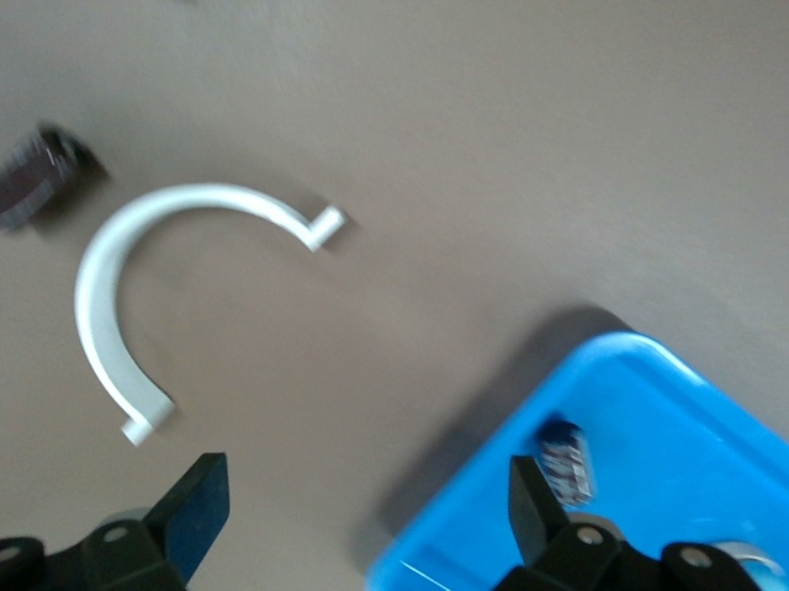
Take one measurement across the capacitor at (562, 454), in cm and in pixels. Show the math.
Actual size ≈ 5.5 cm
Edges: (551, 420), (579, 505)
Apparent size = √((579 - 551)² + (505 - 420)²) = 89 px
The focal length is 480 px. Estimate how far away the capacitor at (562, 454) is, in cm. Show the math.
Depth = focal length × actual size / apparent size = 480 × 5.5 / 89 = 29.7 cm
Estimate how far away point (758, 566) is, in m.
0.334
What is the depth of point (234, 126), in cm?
26.9
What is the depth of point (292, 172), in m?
0.275
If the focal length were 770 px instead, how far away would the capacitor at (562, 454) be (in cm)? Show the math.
Depth = focal length × actual size / apparent size = 770 × 5.5 / 89 = 47.6 cm
